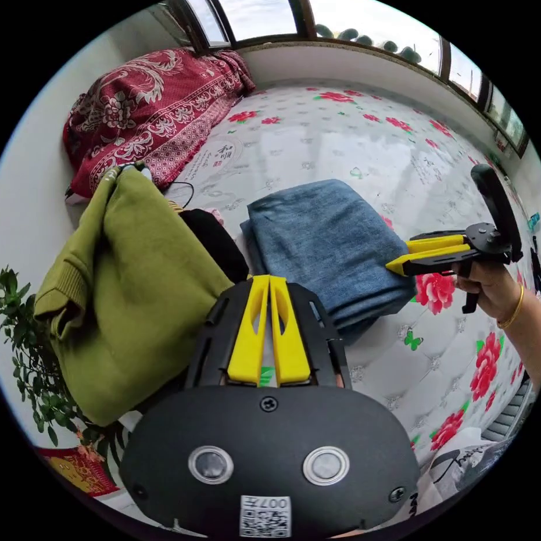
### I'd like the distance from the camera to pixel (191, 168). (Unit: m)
about 0.489 meters

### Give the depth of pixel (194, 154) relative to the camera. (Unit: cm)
about 51.7 centimeters

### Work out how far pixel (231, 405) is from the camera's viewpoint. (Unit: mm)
about 43 millimeters

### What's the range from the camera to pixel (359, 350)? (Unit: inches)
about 9.6 inches

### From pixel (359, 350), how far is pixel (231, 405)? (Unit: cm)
about 28.4 centimeters

